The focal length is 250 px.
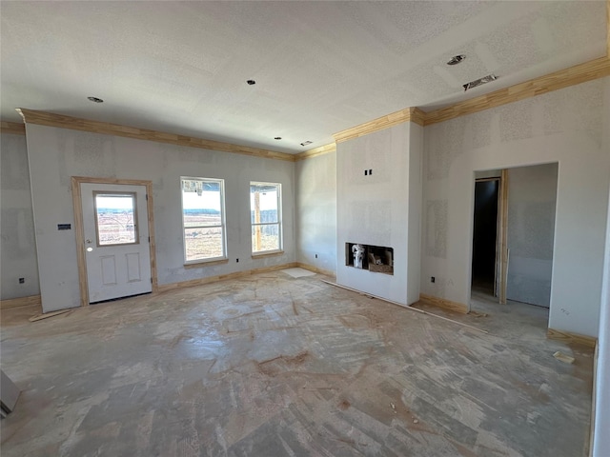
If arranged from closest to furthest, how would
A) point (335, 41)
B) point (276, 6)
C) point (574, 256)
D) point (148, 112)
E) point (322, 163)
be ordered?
point (276, 6)
point (335, 41)
point (574, 256)
point (148, 112)
point (322, 163)

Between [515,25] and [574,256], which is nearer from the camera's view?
[515,25]

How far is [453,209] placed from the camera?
3770mm

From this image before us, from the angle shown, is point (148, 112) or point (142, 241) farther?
point (142, 241)

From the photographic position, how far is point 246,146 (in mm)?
5766

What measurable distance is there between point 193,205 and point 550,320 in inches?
238

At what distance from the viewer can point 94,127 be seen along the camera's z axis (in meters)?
4.15

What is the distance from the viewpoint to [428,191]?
404 centimetres

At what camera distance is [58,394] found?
215 centimetres

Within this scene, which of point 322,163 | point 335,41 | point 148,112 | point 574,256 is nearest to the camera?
point 335,41

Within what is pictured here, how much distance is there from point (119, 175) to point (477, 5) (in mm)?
5330

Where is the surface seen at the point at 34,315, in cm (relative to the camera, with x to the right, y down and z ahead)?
(-421, 136, 384)

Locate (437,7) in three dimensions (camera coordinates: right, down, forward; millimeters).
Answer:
(984, -1653, 1835)

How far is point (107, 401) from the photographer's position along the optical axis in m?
2.07

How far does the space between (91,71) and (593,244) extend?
5724mm

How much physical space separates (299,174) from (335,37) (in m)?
4.51

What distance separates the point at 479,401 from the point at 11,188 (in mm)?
7027

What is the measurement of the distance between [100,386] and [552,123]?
5.49 meters

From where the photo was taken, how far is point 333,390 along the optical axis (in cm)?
213

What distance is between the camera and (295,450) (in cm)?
161

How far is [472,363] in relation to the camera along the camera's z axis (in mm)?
2479

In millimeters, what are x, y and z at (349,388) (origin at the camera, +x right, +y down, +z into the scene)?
(388, 1407, 2156)

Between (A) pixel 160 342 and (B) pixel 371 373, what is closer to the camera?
(B) pixel 371 373
